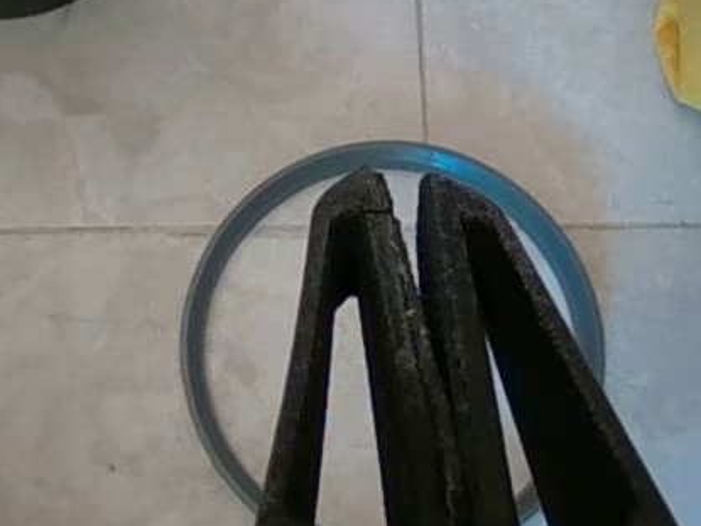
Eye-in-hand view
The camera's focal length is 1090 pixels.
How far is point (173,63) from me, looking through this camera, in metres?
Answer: 0.700 m, roughly.
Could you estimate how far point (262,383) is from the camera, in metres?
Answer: That's 0.660 m.
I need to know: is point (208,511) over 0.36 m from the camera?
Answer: Yes.
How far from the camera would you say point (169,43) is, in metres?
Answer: 0.703 m, roughly.
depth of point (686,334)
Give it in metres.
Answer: Point (686,334) sits about 0.683 m away.
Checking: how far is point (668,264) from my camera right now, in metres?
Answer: Looks like 0.692 m.
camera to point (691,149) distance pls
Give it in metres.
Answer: The camera is 0.709 m from point (691,149).
